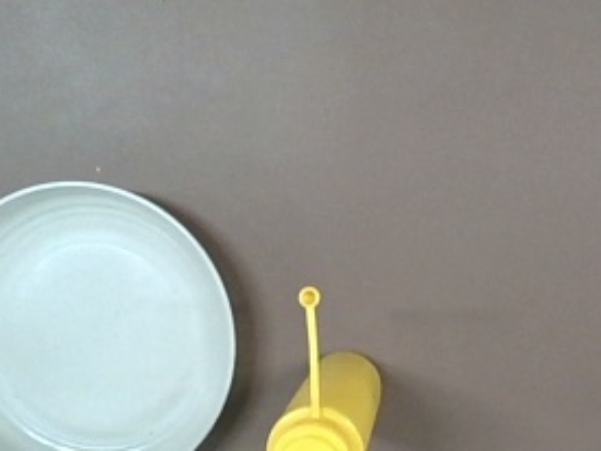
Compute the depth of the point at x=228, y=406 in camera coordinates. In centimeters, please. A rough figure will do.
about 57 cm
Compute the depth of the point at x=525, y=33 in camera coordinates. In centimeters, please. A rough figure will do.
about 52 cm
Compute the depth of the point at x=261, y=79 in camera coordinates. In centimeters, please. A rough figure will do.
about 55 cm
Compute the depth of the point at x=317, y=447 in camera coordinates. In centimeters, please. A rough figure will do.
about 40 cm
Compute the depth of the point at x=484, y=14 in camera coordinates. In centimeters, please. A rough figure will do.
about 52 cm
Compute the depth of the point at x=16, y=47 in camera coordinates. In centimeters, please. A rough figure will do.
about 58 cm
In this image, is the point at x=440, y=373 over 30 cm away from the camera? Answer yes or no.
yes
For the log: distance between the point at x=228, y=406 and the point at x=16, y=47? In centimeters, please. A rough figure will do.
about 27 cm
